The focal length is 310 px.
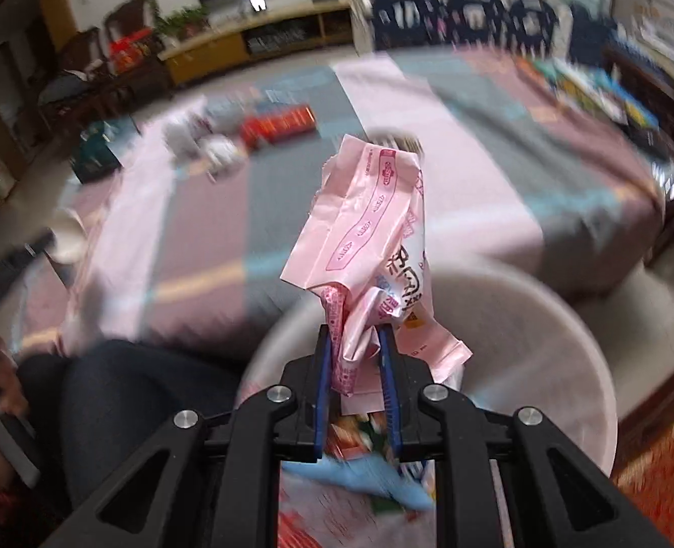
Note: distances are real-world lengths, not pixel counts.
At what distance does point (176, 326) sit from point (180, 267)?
0.069 meters

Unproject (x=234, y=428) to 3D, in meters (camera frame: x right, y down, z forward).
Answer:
(-0.025, 0.037, 0.065)

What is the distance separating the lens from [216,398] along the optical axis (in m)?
0.231

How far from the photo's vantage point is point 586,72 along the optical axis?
409 mm

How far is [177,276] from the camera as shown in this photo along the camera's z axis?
29.4 centimetres

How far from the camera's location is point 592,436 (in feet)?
0.501

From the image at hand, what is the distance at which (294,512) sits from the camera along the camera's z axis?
0.181 metres

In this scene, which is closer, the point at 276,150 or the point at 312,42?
the point at 276,150

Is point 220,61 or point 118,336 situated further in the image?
point 220,61

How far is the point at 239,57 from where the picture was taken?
1.809 metres

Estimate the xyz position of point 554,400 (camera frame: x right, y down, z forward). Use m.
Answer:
(0.187, 0.116, 0.207)

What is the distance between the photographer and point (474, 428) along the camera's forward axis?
0.200ft

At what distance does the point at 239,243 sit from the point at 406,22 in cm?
151.4

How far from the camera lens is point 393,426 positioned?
70mm

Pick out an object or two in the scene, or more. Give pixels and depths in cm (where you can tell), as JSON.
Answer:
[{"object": "white trash bin", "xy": [539, 332], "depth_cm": 22.0}, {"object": "crumpled pink plastic wrapper", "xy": [368, 221]}]

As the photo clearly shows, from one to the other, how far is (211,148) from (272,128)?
0.287ft

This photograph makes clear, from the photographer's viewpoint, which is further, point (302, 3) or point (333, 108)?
point (302, 3)

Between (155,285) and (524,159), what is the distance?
44.7 centimetres
